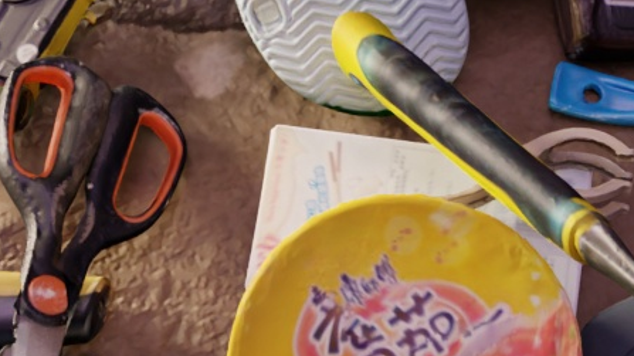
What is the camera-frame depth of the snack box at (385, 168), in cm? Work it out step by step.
Edge pixels: (250, 249), (582, 271)
Actual size parallel to the image plane ≈ 16.0 cm
Apparent size = sqrt((582 - 250)^2 + (271 - 249)^2) = 333 px
Focal length ≈ 1300 px
Distance from the camera = focal length * actual size / apparent size = 1300 * 16.0 / 333 = 62.5 cm
